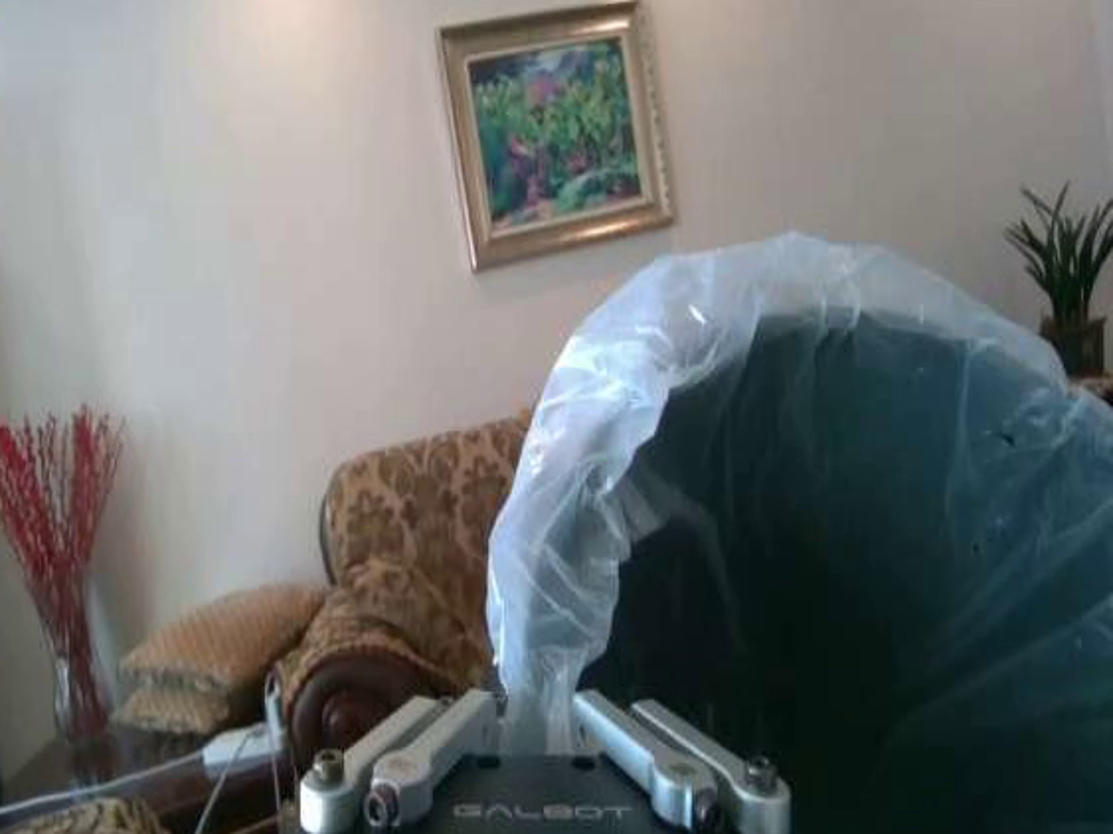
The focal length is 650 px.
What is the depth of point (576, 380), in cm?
24.0
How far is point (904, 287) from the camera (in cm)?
25.5
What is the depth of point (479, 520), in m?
2.038
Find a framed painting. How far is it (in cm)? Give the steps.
Position in the image: (556, 127)
Opposite edges: (457, 149), (662, 116)
Span in the image = √((662 − 457)² + (149 − 116)²) = 208 px
Actual span ≈ 81.8 cm
Distance from the camera = focal length × actual span ÷ span in the image = 650 × 81.8 ÷ 208 = 255.6 cm
